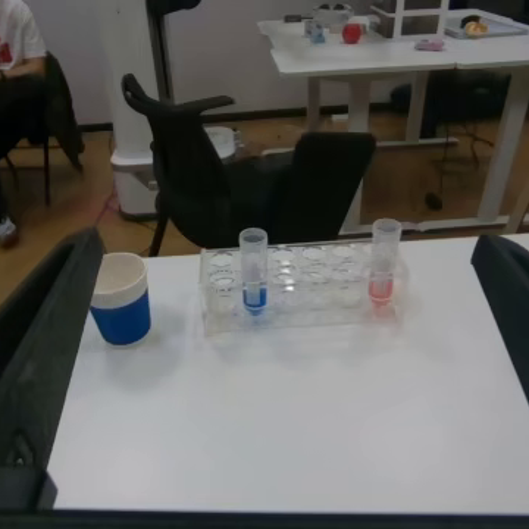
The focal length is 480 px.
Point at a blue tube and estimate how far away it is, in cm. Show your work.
Position in the image: (253, 272)
Endpoints: (252, 228), (255, 312)
Size in the image = √((255 − 252)² + (312 − 228)²) = 84 px
Physical size ≈ 9.8 cm
Depth = focal length × physical size / size in the image = 480 × 9.8 / 84 = 56.0 cm
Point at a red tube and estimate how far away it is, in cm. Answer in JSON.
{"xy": [385, 265], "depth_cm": 52.2}
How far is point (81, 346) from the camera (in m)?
0.554
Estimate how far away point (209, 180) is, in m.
1.126
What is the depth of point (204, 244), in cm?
128.8
